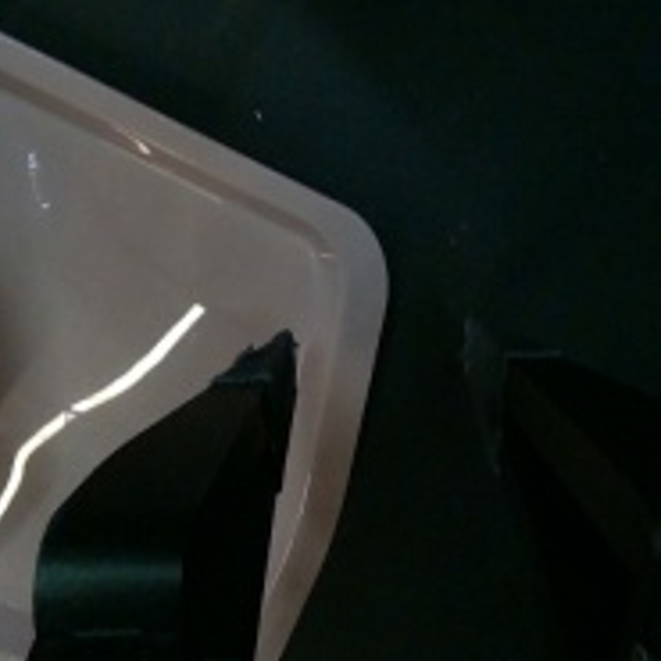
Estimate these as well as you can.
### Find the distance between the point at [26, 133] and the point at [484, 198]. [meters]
0.119

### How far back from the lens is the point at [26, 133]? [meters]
0.144

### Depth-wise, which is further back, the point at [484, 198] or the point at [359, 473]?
point at [359, 473]

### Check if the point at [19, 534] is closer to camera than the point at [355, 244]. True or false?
False

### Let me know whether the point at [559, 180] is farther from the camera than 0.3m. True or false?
False

